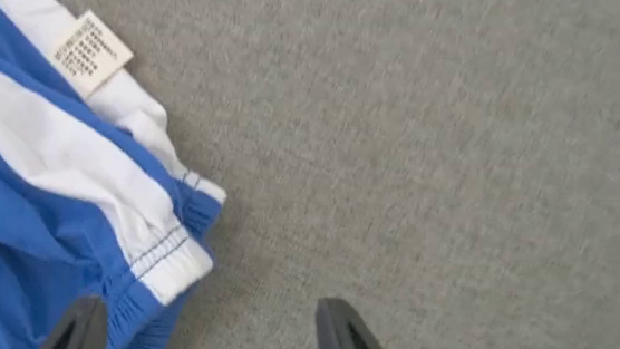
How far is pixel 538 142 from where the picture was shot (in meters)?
0.243

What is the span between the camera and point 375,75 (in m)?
0.239

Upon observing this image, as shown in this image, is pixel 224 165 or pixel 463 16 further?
pixel 463 16

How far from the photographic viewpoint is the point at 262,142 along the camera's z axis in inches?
8.89

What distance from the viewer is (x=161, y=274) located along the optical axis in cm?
17.5

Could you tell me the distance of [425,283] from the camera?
0.223 metres

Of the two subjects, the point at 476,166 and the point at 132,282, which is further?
the point at 476,166

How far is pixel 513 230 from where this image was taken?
0.762ft

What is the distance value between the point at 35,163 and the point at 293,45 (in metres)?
0.116

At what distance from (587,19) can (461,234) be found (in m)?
0.111

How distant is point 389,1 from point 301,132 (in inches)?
2.71

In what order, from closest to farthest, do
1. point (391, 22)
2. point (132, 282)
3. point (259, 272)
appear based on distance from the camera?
point (132, 282)
point (259, 272)
point (391, 22)

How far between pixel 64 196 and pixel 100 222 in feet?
0.055

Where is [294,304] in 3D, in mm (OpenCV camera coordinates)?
(-6, 51, 214)

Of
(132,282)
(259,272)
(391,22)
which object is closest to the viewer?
(132,282)

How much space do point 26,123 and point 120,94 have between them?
1.64 inches

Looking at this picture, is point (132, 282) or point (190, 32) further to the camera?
point (190, 32)

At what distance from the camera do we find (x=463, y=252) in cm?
22.7

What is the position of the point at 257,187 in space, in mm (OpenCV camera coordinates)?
(-22, 5, 221)

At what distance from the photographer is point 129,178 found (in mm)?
184

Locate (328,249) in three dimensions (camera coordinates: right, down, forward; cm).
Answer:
(0.7, 3.0, 22.0)

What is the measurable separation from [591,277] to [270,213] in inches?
5.06

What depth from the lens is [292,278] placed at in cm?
21.6
